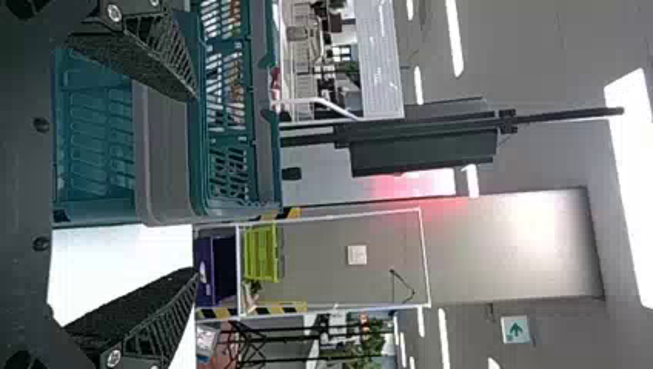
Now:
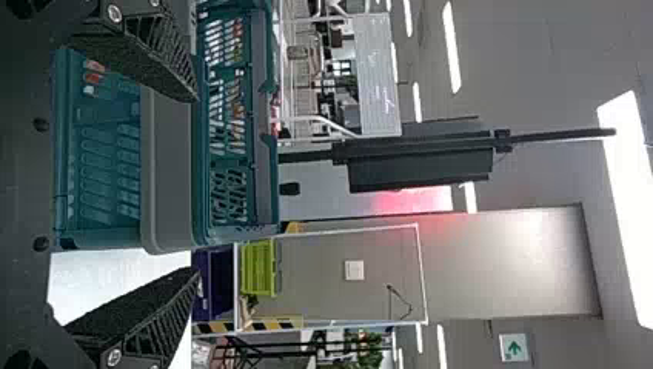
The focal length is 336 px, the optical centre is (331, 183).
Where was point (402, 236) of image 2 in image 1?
[405, 220]
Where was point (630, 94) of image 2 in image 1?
[639, 72]
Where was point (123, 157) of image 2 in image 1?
[115, 125]
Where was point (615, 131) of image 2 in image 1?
[623, 110]
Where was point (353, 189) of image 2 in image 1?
[355, 173]
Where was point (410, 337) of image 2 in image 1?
[412, 321]
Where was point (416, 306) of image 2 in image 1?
[419, 290]
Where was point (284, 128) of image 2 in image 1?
[284, 110]
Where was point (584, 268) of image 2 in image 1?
[587, 250]
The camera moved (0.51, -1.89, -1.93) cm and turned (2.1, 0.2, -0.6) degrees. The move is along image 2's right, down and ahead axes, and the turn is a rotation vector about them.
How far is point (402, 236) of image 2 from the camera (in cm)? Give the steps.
Same point in image 1: (405, 220)
Lens distortion: small
Corrected for the turn = (405, 220) rotated by (-2.1, -0.2, 0.6) degrees = (404, 233)
Shift in y = 233 - 236 = -3 px, too small to triangulate
Depth ≈ 228.3 cm
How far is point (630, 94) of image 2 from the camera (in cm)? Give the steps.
Same point in image 1: (639, 72)
Lens distortion: small
Corrected for the turn = (639, 72) rotated by (-2.1, -0.2, 0.6) degrees = (635, 89)
Shift in x = 635 - 630 = 5 px, too small to triangulate
Depth ≈ 175.9 cm
